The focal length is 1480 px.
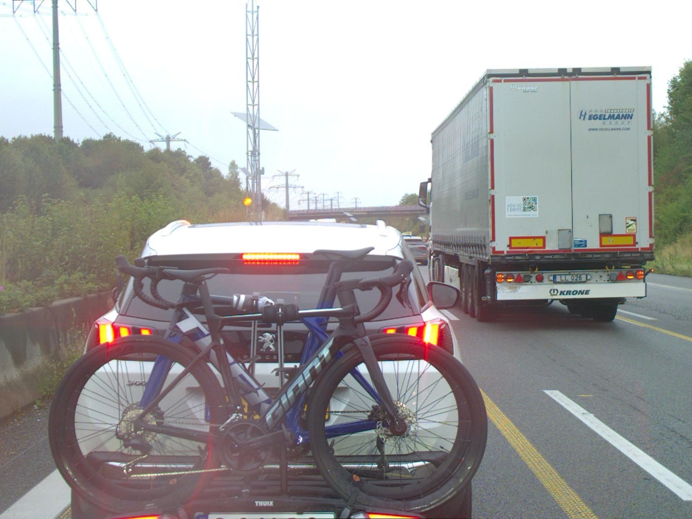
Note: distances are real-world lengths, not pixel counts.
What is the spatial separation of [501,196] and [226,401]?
16.8 meters

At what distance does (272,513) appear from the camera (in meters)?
5.46

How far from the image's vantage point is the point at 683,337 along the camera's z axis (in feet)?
71.8

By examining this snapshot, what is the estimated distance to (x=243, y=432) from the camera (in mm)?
5578

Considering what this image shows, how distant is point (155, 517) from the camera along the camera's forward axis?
5541 mm

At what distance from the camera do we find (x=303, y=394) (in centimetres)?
545

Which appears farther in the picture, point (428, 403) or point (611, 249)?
point (611, 249)

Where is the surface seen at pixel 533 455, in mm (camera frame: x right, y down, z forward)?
(1303, 1353, 10326)

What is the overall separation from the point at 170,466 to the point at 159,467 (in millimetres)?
46

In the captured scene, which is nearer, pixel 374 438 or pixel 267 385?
pixel 374 438

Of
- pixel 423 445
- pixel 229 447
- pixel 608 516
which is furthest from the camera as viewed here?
pixel 608 516

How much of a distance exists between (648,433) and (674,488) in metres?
2.44

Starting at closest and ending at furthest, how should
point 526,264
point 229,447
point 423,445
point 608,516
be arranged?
point 229,447 < point 423,445 < point 608,516 < point 526,264

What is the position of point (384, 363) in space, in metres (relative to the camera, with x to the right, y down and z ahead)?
(0.14, 0.39, 5.55)

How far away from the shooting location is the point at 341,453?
6183 millimetres

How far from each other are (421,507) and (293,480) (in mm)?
545

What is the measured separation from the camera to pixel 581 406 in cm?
1311

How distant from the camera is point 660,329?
24.0 meters

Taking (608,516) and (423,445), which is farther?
(608,516)

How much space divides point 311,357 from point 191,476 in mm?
787

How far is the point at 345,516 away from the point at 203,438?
714 mm

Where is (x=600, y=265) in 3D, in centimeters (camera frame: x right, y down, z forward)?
(433, 11, 2520)

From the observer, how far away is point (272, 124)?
213 ft
